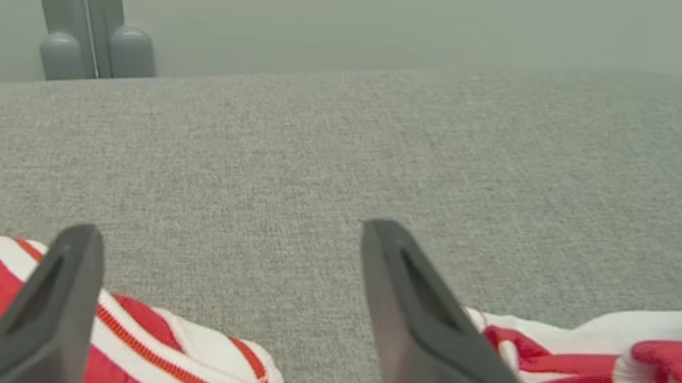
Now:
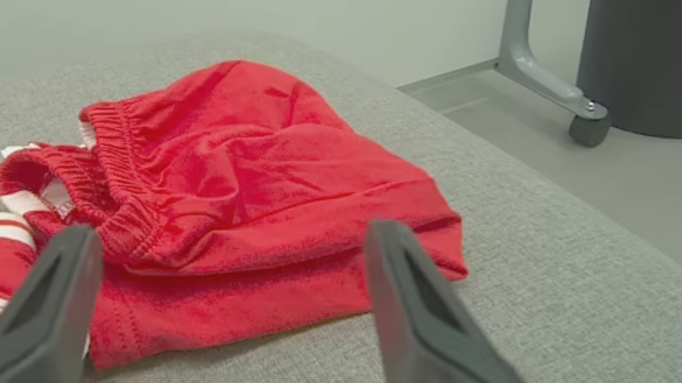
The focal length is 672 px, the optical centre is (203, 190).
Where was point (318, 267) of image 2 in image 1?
out of view
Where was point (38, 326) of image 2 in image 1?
on the gripper
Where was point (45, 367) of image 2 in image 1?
on the gripper
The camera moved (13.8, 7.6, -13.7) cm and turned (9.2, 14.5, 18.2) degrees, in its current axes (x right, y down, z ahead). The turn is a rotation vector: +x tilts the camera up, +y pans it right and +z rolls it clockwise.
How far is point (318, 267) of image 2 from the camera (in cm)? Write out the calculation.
Same point in image 1: out of view, so can't triangulate
Estimated depth ≈ 25.8 cm
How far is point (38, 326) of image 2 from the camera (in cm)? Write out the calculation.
Same point in image 1: it moves with the camera, so can't triangulate
Estimated depth ≈ 8.6 cm
